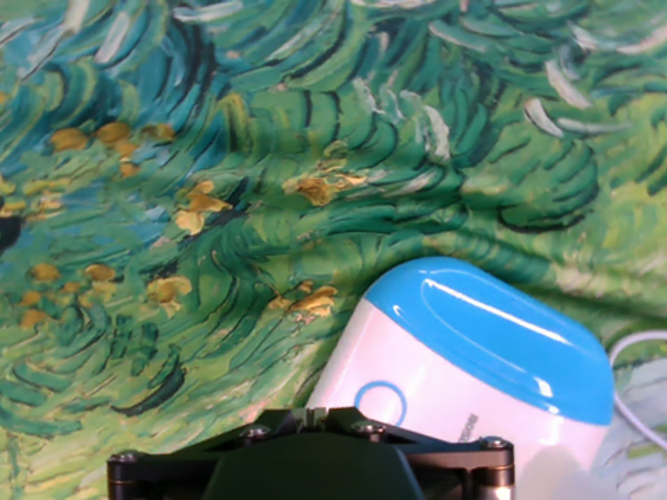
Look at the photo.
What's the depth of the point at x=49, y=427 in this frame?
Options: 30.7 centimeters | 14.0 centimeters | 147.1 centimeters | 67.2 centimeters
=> 30.7 centimeters
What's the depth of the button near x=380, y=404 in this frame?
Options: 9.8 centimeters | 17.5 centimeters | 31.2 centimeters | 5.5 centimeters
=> 31.2 centimeters
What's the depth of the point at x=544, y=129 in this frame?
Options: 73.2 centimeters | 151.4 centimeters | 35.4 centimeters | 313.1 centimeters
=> 35.4 centimeters
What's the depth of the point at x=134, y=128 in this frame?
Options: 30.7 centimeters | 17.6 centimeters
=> 30.7 centimeters
